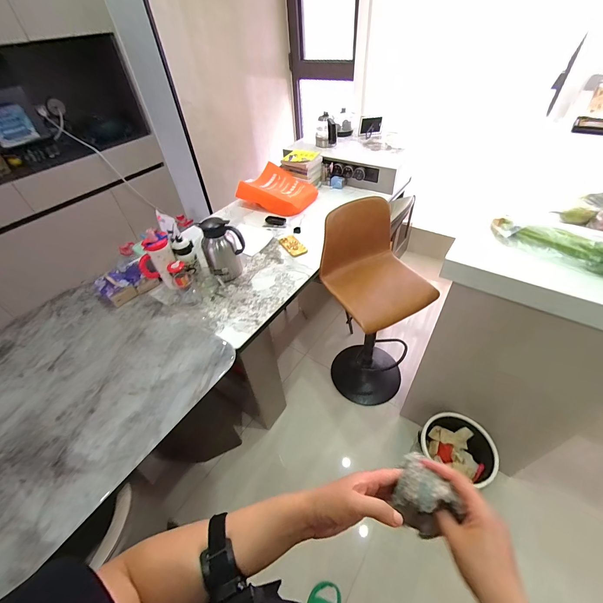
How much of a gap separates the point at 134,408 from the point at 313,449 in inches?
37.75

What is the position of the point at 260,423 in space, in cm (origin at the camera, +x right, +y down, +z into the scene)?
(-21.2, 63.9, 152.5)

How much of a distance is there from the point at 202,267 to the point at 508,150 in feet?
6.82

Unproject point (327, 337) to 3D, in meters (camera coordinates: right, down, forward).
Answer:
(0.178, 0.249, 2.004)

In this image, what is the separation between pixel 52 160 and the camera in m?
1.94

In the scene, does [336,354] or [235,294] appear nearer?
[235,294]

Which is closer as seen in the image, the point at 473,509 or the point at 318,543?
the point at 473,509

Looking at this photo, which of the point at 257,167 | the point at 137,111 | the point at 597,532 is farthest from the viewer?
the point at 257,167

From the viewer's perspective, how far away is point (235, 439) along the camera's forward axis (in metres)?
1.43

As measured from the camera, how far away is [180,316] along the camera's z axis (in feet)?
3.61

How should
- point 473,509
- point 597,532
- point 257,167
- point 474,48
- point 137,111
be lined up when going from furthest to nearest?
point 257,167 → point 137,111 → point 474,48 → point 597,532 → point 473,509

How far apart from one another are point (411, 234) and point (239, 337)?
2015 mm

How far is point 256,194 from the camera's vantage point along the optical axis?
1704 millimetres

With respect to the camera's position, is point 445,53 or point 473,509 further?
point 445,53

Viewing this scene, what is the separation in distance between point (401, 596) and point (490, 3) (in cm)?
290.2

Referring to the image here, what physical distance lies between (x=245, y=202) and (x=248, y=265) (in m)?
0.60

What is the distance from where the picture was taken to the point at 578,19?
1468mm

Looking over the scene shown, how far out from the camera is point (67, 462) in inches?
28.84

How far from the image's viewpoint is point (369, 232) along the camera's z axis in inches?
50.97

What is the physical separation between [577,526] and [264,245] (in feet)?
6.10

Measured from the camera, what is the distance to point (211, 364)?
3.110 feet

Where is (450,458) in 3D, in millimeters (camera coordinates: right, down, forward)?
(646, 682, 1262)

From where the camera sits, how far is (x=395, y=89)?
1987 mm
